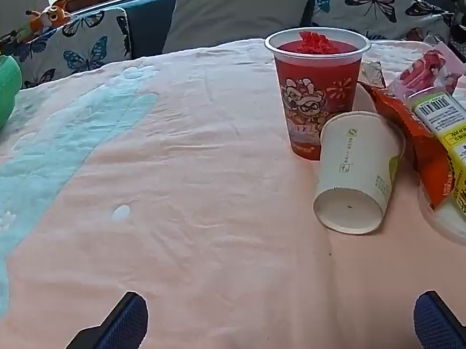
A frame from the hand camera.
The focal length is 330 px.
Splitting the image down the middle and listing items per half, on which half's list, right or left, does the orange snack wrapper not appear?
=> left
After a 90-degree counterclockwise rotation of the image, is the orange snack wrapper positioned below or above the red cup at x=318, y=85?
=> above
